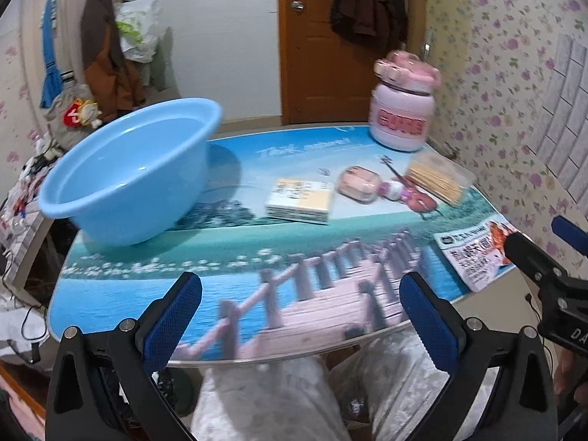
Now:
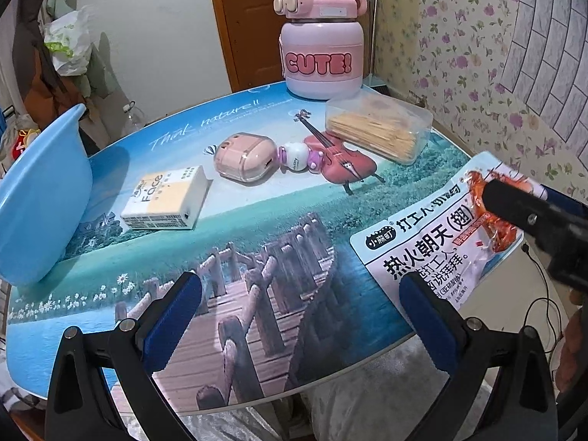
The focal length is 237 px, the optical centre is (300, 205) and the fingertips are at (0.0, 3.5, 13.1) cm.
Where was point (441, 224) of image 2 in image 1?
[475, 243]
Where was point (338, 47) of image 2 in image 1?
[417, 115]
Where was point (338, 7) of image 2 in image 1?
[423, 84]
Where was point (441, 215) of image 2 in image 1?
[476, 239]
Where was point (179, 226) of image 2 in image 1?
[319, 221]
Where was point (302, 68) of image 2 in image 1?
[390, 124]
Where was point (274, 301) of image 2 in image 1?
[389, 272]
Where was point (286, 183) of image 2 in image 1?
[386, 206]
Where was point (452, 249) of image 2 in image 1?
[482, 256]
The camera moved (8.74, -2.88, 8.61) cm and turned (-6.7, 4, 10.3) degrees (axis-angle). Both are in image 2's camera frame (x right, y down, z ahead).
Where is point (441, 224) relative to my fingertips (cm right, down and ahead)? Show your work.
In image 1: (475, 243)
Lens distortion: noticeable, but triangulation still works here
With the camera's turn undone = (475, 243) rotated by (6.7, -4, -10.3) degrees = (451, 185)
Disparity in y = 185 - 224 = -39 px
Pixels from centre = 185 - 205 = -20 px
Depth = (focal length × move down - pixels from centre × move ahead) / disparity = (237 × (-2.88) - (-20) × 8.61) / (-39) = (-682.56 - (-172.2)) / (-39) = -510.36 / (-39) = 13.1 cm
Right of the camera ≈ 9.0 cm
Down from the camera ≈ 1.2 cm
Offset = (right, down, depth) - fingertips = (9.0, 1.2, 13.1) - (0.0, 3.5, 13.1) = (9.0, -2.3, 0.0) cm
Is that point where the fingertips would close? no
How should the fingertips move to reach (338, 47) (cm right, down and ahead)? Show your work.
In image 1: (417, 115)
Lens distortion: too large to triangulate
Depth by eye ≈ 21.9 cm
Right of the camera ≈ 4.2 cm
Down from the camera ≈ -17.5 cm
Offset = (right, down, depth) - fingertips = (4.2, -17.5, 21.9) - (0.0, 3.5, 13.1) = (4.2, -21.0, 8.8) cm
Is that point where the fingertips would close? no
